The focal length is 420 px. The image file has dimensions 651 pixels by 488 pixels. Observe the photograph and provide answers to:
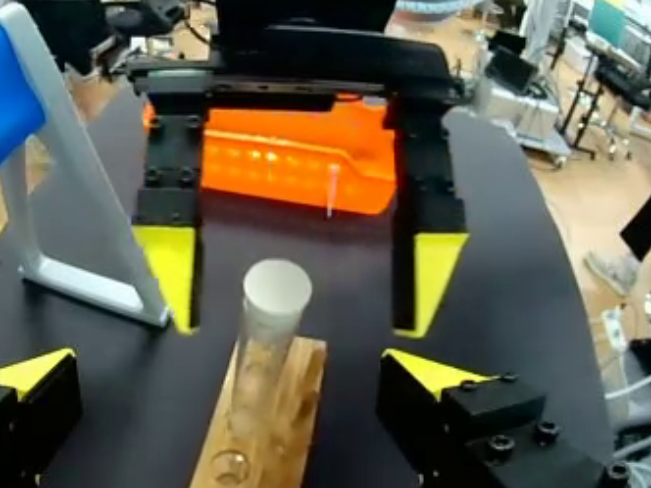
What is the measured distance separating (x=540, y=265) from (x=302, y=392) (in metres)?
0.340

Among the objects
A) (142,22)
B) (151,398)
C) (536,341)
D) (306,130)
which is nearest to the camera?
(151,398)

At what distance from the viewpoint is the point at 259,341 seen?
0.465ft

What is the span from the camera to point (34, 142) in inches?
64.27

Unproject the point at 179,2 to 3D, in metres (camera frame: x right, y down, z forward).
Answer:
(-0.775, -1.380, 1.978)

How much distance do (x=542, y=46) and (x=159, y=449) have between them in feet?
8.559

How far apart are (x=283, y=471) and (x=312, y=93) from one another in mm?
252

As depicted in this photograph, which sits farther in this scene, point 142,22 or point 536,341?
point 142,22

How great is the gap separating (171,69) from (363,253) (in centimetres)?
32.8

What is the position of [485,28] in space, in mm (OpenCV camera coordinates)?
(1813, -2156, 3756)

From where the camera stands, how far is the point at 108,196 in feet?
0.852

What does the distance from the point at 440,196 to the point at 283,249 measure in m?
0.288

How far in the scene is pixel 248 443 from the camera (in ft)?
0.710

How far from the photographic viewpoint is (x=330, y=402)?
1.080ft

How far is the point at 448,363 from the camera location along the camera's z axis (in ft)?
1.215

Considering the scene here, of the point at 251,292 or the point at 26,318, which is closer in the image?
the point at 251,292

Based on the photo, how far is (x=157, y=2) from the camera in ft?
6.064

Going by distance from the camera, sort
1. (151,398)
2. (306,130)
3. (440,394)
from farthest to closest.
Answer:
(306,130) > (151,398) > (440,394)

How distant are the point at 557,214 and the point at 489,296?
174.2 centimetres

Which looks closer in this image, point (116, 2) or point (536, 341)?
point (536, 341)

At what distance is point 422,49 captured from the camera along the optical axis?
0.512ft

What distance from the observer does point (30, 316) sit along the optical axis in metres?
0.316

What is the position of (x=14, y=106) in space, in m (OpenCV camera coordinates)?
(-0.168, -0.075, 0.173)
